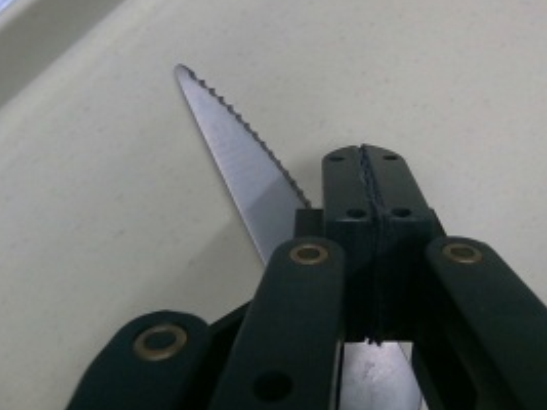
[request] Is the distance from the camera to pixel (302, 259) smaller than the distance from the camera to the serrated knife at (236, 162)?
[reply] yes
